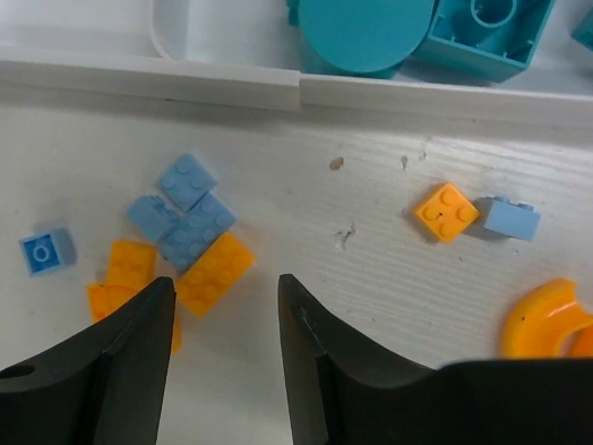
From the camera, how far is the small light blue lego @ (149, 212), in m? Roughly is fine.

0.17 meters from the camera.

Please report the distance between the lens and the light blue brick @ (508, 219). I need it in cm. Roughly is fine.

I'd estimate 15 centimeters.

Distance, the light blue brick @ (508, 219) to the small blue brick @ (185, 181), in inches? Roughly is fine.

Around 4 inches, point to point.

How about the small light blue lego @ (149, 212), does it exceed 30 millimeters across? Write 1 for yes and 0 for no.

0

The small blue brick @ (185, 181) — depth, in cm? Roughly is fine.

I'd say 17 centimeters.

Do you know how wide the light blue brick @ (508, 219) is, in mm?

Best guess: 11 millimeters.

